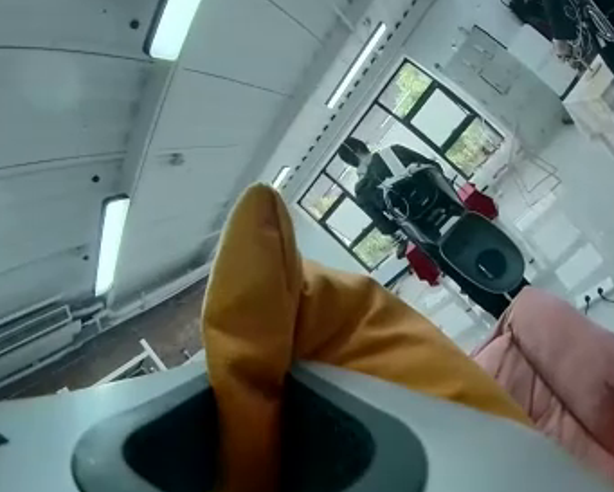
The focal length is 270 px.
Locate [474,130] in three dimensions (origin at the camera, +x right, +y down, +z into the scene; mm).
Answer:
(2803, -1821, 3998)

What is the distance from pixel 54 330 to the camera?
1.965 m

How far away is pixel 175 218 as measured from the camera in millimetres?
2990

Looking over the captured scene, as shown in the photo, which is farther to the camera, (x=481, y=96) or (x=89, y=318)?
(x=481, y=96)

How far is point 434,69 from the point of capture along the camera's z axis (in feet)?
11.639

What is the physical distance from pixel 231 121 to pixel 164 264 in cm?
227.7

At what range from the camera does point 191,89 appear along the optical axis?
69.17 inches

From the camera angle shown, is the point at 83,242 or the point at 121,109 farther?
the point at 83,242

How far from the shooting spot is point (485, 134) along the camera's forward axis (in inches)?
154.87

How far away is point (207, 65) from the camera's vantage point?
5.584ft

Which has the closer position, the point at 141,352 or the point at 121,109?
the point at 121,109

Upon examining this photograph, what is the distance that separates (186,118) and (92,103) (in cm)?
83.5

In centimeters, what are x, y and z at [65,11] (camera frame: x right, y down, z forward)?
(-108.8, -109.2, 69.4)

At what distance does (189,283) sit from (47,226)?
7.842 ft

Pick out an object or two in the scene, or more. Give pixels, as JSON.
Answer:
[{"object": "cloth", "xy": [247, 400]}]

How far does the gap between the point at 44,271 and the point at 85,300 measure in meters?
0.817

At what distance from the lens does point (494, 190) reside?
3.683 metres

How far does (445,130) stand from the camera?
4202 millimetres
